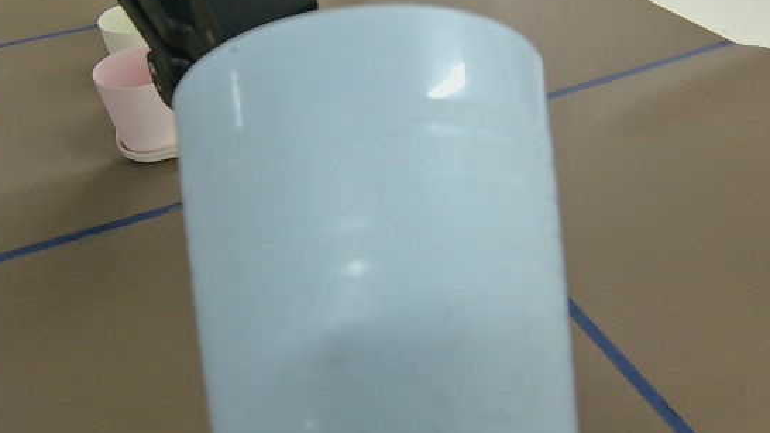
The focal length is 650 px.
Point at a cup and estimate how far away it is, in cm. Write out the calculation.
Position in the image: (141, 117)
Endpoints: (118, 53), (155, 159)
Size in the image = sqrt((155 - 118)^2 + (159 - 53)^2) = 112 px
True size ≈ 10.5 cm
Depth = focal length * true size / size in the image = 650 * 10.5 / 112 = 60.9 cm
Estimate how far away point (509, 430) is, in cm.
12.1
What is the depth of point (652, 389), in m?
0.393
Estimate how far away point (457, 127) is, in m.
0.128
